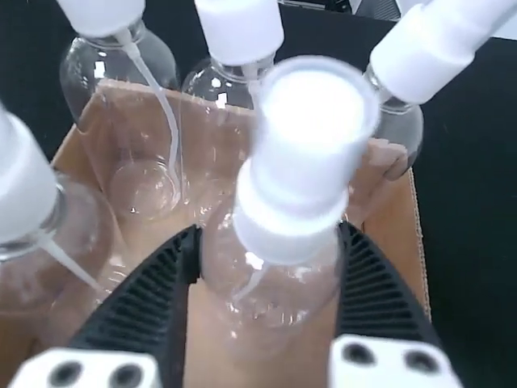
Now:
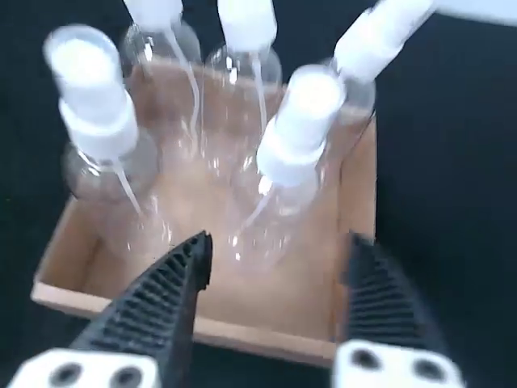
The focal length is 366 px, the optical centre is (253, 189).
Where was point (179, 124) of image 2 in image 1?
[154, 162]
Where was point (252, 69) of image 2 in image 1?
[248, 91]
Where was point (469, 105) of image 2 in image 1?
[508, 136]
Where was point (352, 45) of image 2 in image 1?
[393, 58]
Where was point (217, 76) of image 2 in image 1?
[199, 102]
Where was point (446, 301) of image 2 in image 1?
out of view
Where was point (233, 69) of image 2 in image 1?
[222, 93]
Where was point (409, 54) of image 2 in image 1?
hidden
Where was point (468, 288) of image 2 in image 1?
out of view
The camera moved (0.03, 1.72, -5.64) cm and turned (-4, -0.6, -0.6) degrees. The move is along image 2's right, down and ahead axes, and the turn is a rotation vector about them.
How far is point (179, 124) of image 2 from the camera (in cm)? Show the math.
Match in image 1: (154, 162)
Lens distortion: small
With the camera's turn undone = (154, 162) rotated by (4, 0.6, 0.6) degrees = (158, 135)
Shift in x = 158 − 179 = -21 px
Pixels from centre = 158 − 253 = -95 px
Depth = (focal length × move right − pixels from centre × move ahead) ÷ shift = (366 × 0.03 − (-95) × (-5.64)) ÷ (-21) = (10.98 − 535.8) ÷ (-21) = -524.82 ÷ (-21) = 25.0 cm
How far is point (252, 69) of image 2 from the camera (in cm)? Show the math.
Match in image 1: (248, 91)
Lens distortion: small
With the camera's turn undone = (248, 91) rotated by (4, 0.6, 0.6) degrees = (253, 63)
Shift in y = 63 − 69 = -6 px, too small to triangulate
Depth ≈ 19.4 cm
